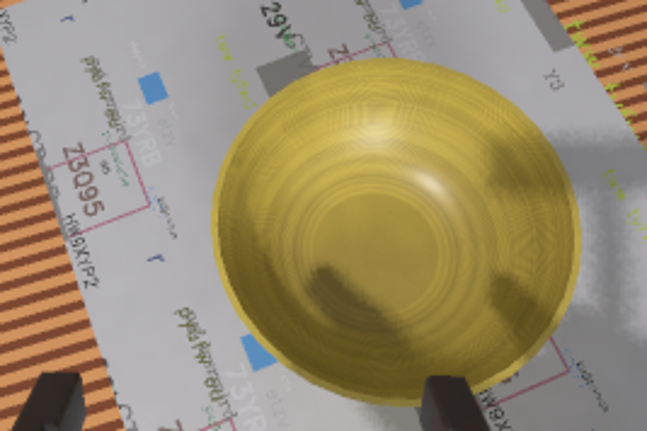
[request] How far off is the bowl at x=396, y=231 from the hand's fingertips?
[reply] 19.3 cm
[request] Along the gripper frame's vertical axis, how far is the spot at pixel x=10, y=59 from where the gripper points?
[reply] 3.6 cm up
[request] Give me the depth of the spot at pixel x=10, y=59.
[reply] 35.4 cm
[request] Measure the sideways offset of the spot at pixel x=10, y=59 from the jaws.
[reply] 14.2 cm to the left
